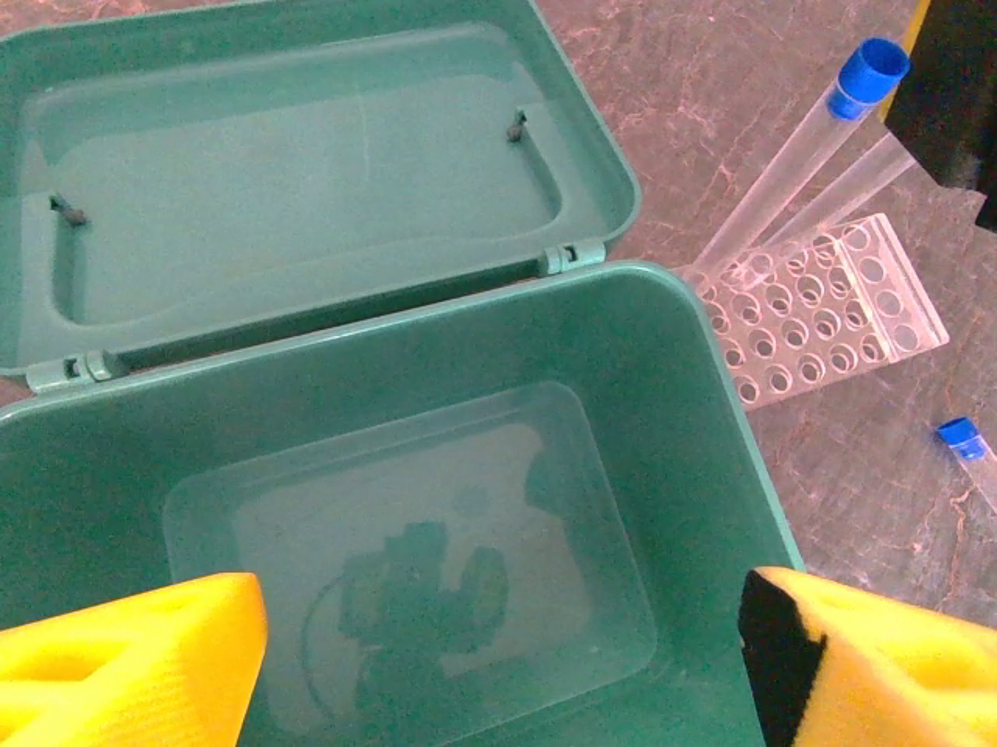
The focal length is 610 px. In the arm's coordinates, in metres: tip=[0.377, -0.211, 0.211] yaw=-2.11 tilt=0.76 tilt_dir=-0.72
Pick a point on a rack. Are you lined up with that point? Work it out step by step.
Rack: pixel (810, 312)
Where the gripper would land if lowered straight down: (433, 575)
Offset right in the picture ≈ 0.200 m
Offset up in the picture ≈ 0.133 m
Picture right, in the arm's axes = (cos(yaw), sin(yaw)) = (cos(-2.11), sin(-2.11)) = (-0.513, -0.858)
Picture up, in the arm's axes = (-sin(yaw), cos(yaw)) = (0.858, -0.513)
Move = offset right × picture right + offset up × picture up = 0.200 × (-0.513, -0.858) + 0.133 × (0.858, -0.513) = (0.012, -0.240) m
Goal = tip + move = (0.377, -0.211) + (0.012, -0.240) = (0.389, -0.451) m
Length of the move = √(0.012² + (-0.240)²) = 0.240 m
Lined up (within 0.02 m)? 0.240 ≥ 0.02, so no
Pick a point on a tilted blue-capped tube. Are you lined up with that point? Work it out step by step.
Tilted blue-capped tube: pixel (826, 125)
Where the gripper would land if lowered straight down: (433, 575)
Offset right in the picture ≈ 0.119 m
Offset up in the picture ≈ 0.141 m
Picture right, in the arm's axes = (cos(yaw), sin(yaw)) = (cos(-2.11), sin(-2.11)) = (-0.513, -0.858)
Picture up, in the arm's axes = (-sin(yaw), cos(yaw)) = (0.858, -0.513)
Move = offset right × picture right + offset up × picture up = 0.119 × (-0.513, -0.858) + 0.141 × (0.858, -0.513) = (0.060, -0.174) m
Goal = tip + move = (0.377, -0.211) + (0.060, -0.174) = (0.437, -0.385) m
Length of the move = √(0.060² + (-0.174)²) = 0.184 m
Lined up (within 0.02 m)? 0.184 ≥ 0.02, so no
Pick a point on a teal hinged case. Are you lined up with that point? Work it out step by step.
Teal hinged case: pixel (687, 452)
Where the gripper would land if lowered straight down: (433, 575)
Offset right in the picture ≈ 0.083 m
Offset up in the picture ≈ 0.042 m
Picture right, in the arm's axes = (cos(yaw), sin(yaw)) = (cos(-2.11), sin(-2.11)) = (-0.513, -0.858)
Picture up, in the arm's axes = (-sin(yaw), cos(yaw)) = (0.858, -0.513)
Move = offset right × picture right + offset up × picture up = 0.083 × (-0.513, -0.858) + 0.042 × (0.858, -0.513) = (-0.007, -0.093) m
Goal = tip + move = (0.377, -0.211) + (-0.007, -0.093) = (0.370, -0.304) m
Length of the move = √((-0.007)² + (-0.093)²) = 0.093 m
Lined up (within 0.02 m)? 0.093 ≥ 0.02, so no
